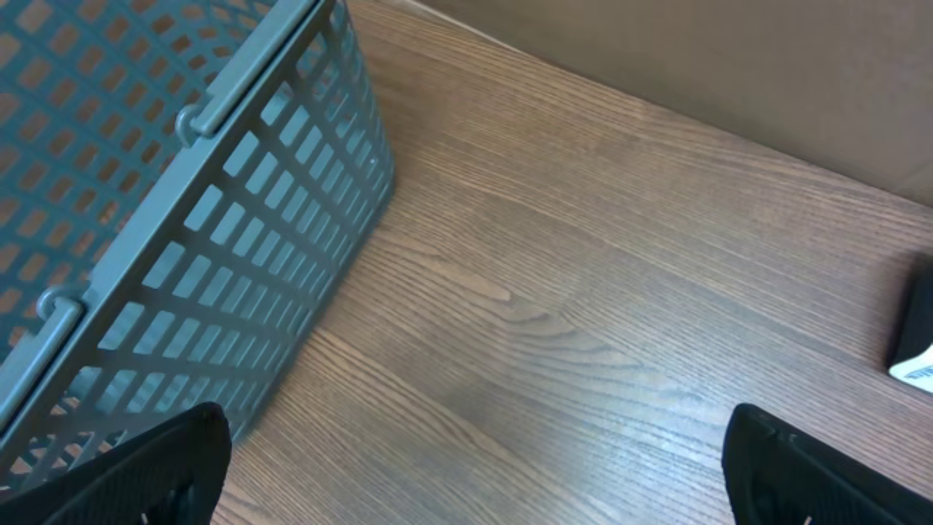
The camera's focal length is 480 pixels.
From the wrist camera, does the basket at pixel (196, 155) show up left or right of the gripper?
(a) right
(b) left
b
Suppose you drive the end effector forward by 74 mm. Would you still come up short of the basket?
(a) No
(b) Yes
b
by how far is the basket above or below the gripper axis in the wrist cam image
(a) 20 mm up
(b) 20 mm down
a
